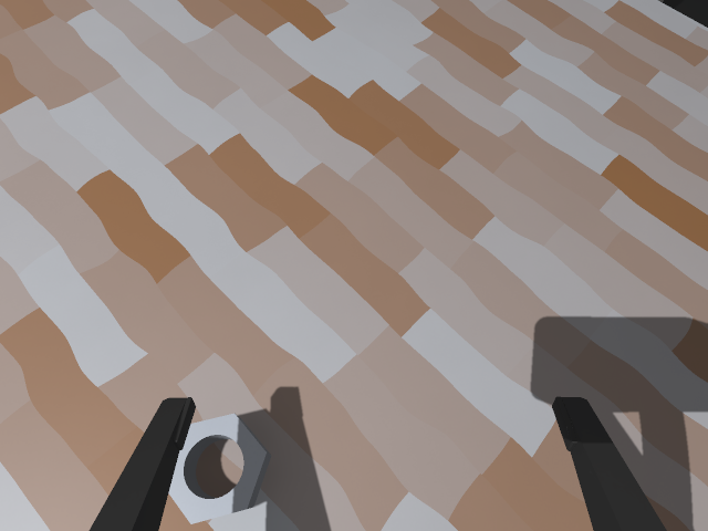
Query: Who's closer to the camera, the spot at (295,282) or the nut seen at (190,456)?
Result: The nut seen at (190,456)
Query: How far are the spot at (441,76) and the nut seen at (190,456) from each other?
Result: 240 mm
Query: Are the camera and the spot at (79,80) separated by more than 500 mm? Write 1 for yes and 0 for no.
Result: 0
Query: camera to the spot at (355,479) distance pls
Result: 176 mm
